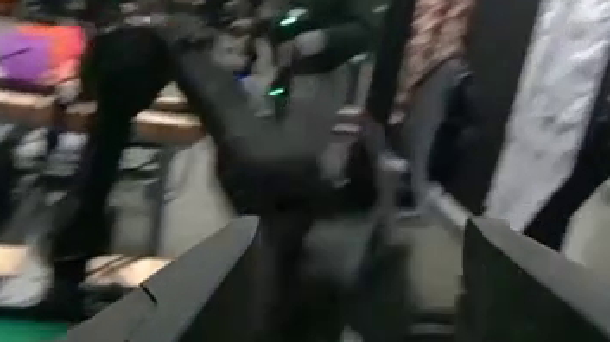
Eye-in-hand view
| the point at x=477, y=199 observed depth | 349.7 cm |
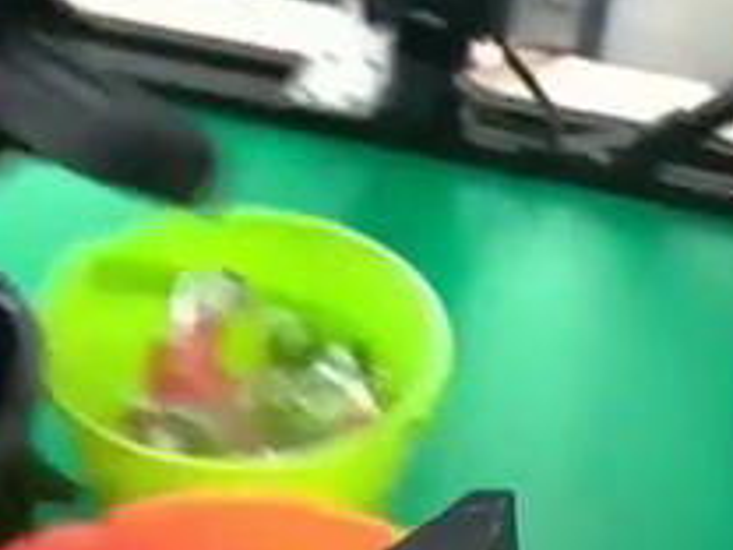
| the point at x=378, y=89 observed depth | 77.1 cm |
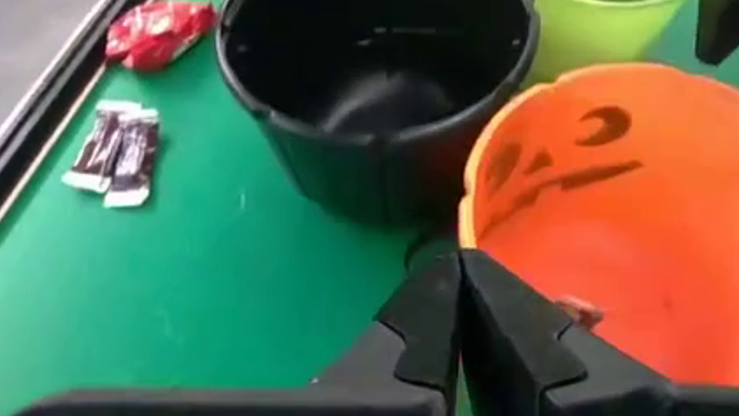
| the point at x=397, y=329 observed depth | 7.3 cm |
